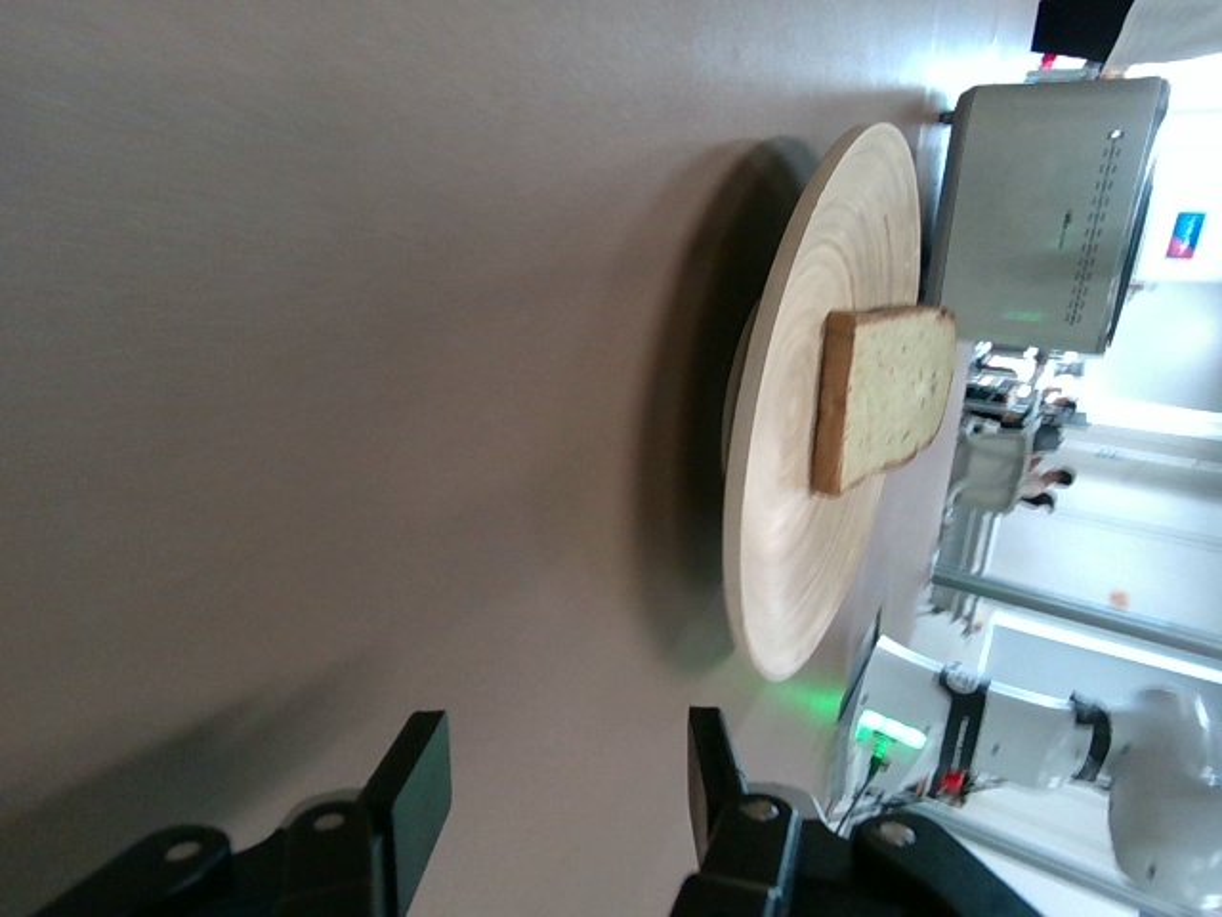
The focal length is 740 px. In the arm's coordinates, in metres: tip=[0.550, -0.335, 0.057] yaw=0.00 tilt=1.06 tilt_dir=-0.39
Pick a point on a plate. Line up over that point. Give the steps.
Plate: pixel (795, 554)
Going straight down, the gripper lands at: (380, 659)
Offset right in the image ≈ 0.266 m
Offset up in the image ≈ -0.100 m (measured in the arm's xy plane; from this camera angle, the point appears above the landing spot)
Image right, in the arm's axes = (cos(yaw), sin(yaw)) = (cos(0.00), sin(0.00)) = (1.000, 0.000)
Image up, in the arm's axes = (-sin(yaw), cos(yaw)) = (0.000, 1.000)
Move = offset right × image right + offset up × image up = 0.266 × (1.000, 0.000) + (-0.100) × (0.000, 1.000) = (0.266, -0.100) m
Goal = tip + move = (0.550, -0.335) + (0.266, -0.100) = (0.816, -0.435) m
Distance to move = √(0.266² + (-0.100)²) = 0.284 m
Lined up already (within 0.02 m)? 0.284 ≥ 0.02, so no
